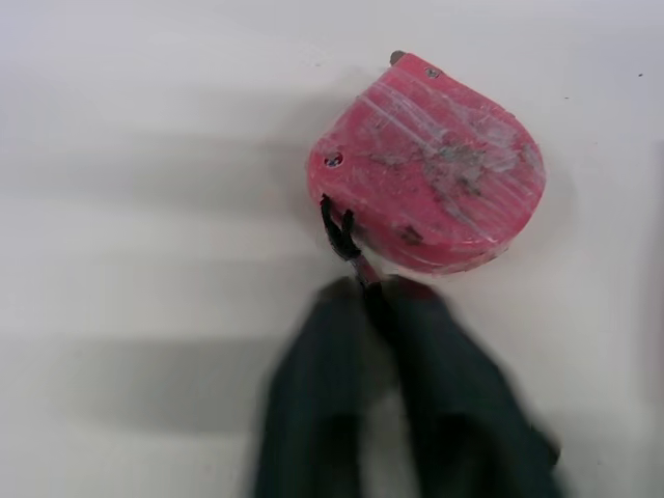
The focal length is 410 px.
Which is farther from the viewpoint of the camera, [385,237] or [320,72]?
[320,72]

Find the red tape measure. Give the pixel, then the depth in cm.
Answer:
(431, 182), 10.3 cm

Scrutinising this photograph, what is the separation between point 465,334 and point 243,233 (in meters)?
0.063

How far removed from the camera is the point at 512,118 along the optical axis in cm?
11.4

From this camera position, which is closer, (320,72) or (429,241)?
(429,241)

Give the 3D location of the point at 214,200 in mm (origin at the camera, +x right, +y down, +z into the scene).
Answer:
(-33, -14, 113)

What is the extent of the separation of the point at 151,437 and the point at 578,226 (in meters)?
0.124

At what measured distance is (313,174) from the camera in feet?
0.313

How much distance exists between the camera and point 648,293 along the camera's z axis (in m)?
0.110

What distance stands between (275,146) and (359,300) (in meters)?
0.062

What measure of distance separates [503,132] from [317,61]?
6.7 centimetres

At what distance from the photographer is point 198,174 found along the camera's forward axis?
11.6cm

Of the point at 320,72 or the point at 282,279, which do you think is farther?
the point at 320,72

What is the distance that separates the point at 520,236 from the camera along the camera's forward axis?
11.7 centimetres

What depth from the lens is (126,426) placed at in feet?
0.286

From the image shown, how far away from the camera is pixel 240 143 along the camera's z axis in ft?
0.398

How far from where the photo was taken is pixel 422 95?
11.6 cm

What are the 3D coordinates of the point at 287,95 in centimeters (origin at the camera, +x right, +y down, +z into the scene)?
(-1.4, -4.9, 13.0)
